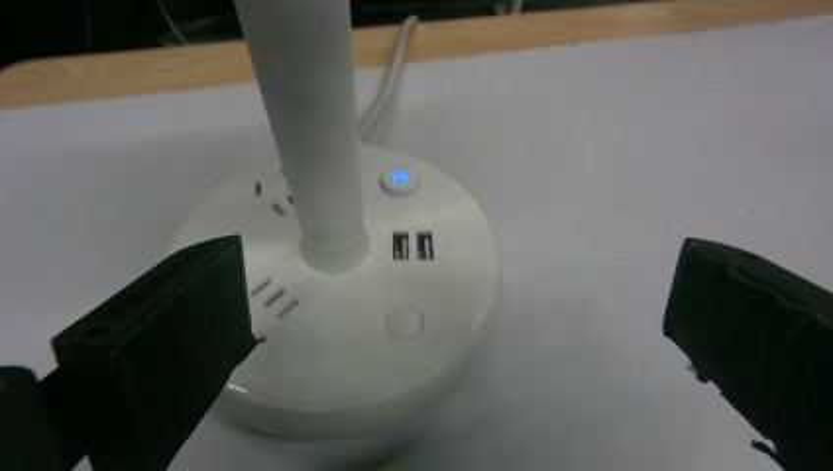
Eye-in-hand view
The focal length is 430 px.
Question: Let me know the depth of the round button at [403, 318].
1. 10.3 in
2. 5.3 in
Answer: 2

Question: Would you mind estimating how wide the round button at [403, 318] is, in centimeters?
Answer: 1.2 cm

